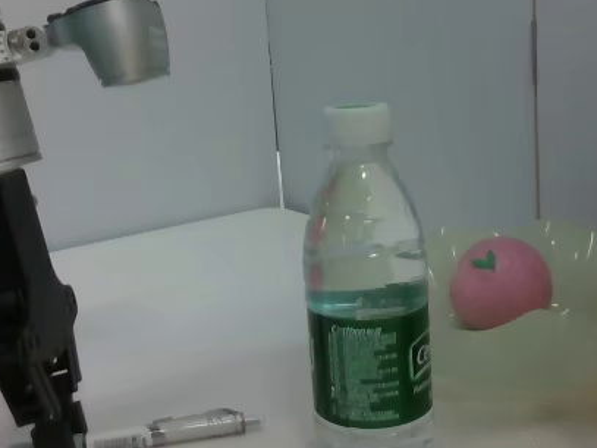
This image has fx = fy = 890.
I'm wondering whether the cap seen at x=355, y=125 is less wide than 0.82 cm. Answer yes or no.
No.
Estimate the camera's range to the cap seen at x=355, y=125. A rough figure will do.
40 cm.
From the image, estimate how long the cap seen at x=355, y=125 really is. A rough figure will do.
3 cm.
What's the distance to the bottle seen at x=364, y=247 from the camera position? A rough figure will do.
41 cm.
